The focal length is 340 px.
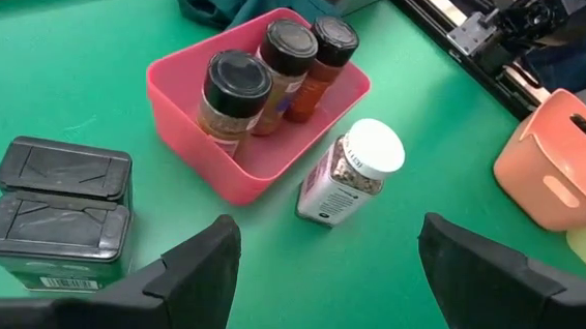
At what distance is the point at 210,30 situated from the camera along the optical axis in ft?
1.281

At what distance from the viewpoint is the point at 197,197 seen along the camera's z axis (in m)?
0.285

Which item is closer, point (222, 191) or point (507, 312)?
point (507, 312)

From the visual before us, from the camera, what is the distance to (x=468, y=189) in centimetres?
42.4

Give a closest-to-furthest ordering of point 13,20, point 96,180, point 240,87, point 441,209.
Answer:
point 96,180
point 240,87
point 13,20
point 441,209

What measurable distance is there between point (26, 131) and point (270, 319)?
23.8 centimetres

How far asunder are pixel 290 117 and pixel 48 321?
331 millimetres

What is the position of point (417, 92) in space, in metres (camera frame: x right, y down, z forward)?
(0.183, -0.105, 0.491)

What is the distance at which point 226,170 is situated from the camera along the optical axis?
0.250 m

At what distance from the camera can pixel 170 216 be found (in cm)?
26.8

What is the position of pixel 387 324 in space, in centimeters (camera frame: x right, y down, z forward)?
(8.4, 14.2, 29.0)

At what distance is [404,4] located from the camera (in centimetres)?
60.1

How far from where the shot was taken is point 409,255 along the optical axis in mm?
337

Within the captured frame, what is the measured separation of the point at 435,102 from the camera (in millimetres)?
496

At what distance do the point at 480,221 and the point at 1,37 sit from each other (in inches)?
20.58

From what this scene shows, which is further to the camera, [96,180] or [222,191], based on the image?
[222,191]

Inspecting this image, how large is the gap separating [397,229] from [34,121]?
1.116 ft

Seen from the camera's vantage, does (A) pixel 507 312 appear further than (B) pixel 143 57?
No

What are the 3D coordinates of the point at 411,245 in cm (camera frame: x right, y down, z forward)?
(12.4, 8.5, 34.5)

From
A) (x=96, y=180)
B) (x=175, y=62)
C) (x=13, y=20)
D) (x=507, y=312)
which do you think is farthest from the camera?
(x=13, y=20)

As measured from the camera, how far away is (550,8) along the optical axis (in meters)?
0.474

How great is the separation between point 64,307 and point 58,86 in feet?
1.043

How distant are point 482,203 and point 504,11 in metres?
0.325
